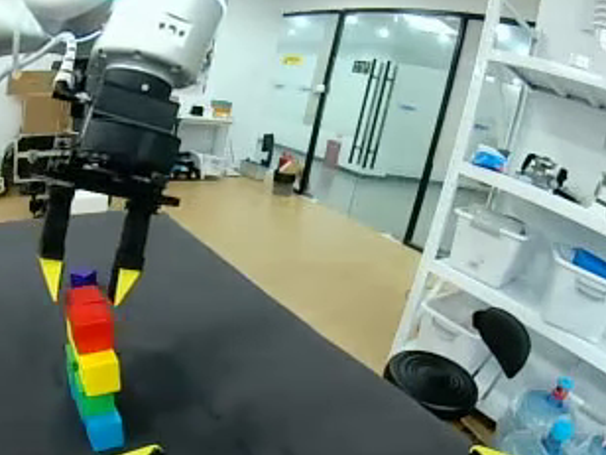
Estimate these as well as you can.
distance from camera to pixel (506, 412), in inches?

Roughly 44 in.

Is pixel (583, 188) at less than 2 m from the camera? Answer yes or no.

yes

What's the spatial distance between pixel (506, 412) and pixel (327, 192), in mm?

roughly 3373 mm

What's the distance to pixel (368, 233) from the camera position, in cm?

380 cm from the camera.

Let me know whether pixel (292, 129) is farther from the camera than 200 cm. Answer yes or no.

yes

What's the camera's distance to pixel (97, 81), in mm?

I'd estimate 295 mm.

